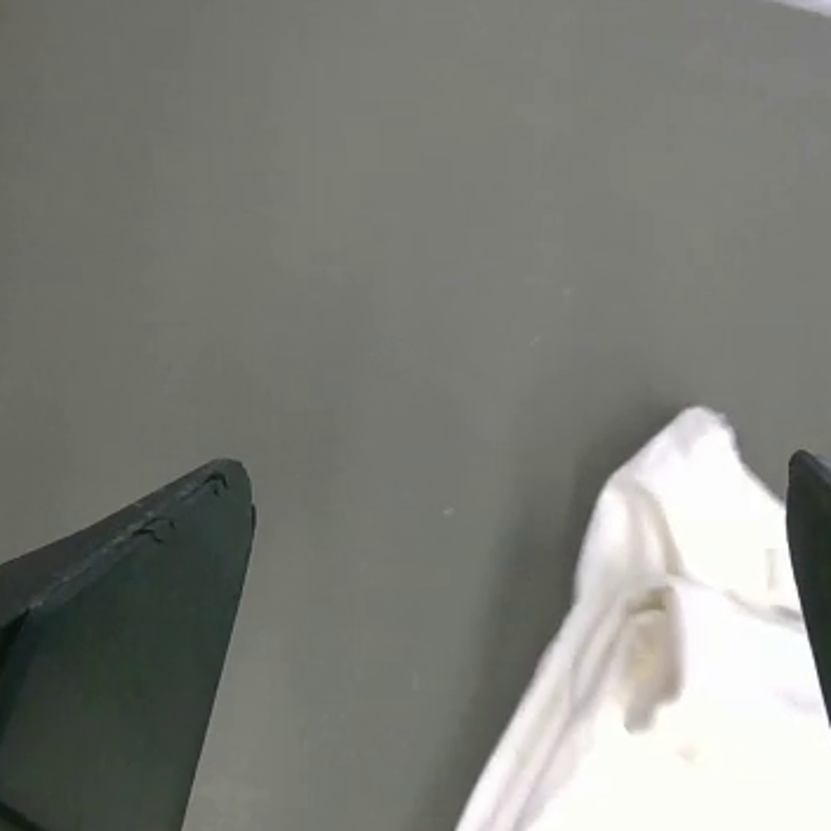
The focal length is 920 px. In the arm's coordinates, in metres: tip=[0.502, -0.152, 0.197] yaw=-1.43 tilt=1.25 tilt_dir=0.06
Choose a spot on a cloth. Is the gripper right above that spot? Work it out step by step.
Cloth: at (662, 782)
Going straight down, the gripper lands at: (400, 603)
Error right in the picture ~ 0.085 m
Error up in the picture ~ -0.056 m
Picture right, in the arm's axes = (cos(yaw), sin(yaw)) = (cos(-1.43), sin(-1.43)) = (0.140, -0.990)
Picture up, in the arm's axes = (-sin(yaw), cos(yaw)) = (0.990, 0.140)
Move = error right * picture right + error up * picture up = 0.085 * (0.140, -0.990) + (-0.056) * (0.990, 0.140) = (-0.044, -0.092) m
Goal = tip + move = (0.502, -0.152) + (-0.044, -0.092) = (0.458, -0.244) m
Distance to move = sqrt((-0.044)**2 + (-0.092)**2) = 0.102 m
Lined up (within 0.02 m)? 0.102 >= 0.02, so no
